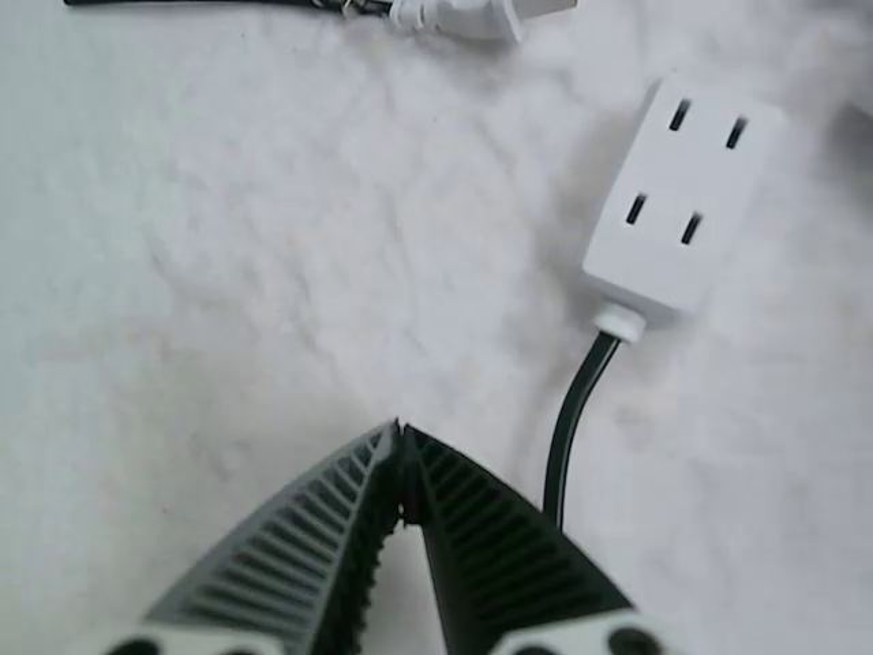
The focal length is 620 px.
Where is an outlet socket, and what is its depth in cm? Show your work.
Location: (675, 205)
Edge pixels: (634, 305), (722, 94)
Span in the image = √((722 − 634)² + (305 − 94)²) = 229 px
Physical span ≈ 4.4 cm
Depth = focal length × physical span / span in the image = 620 × 4.4 / 229 = 11.9 cm
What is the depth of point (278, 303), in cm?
16.2
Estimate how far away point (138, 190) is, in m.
0.178
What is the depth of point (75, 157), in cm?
18.6
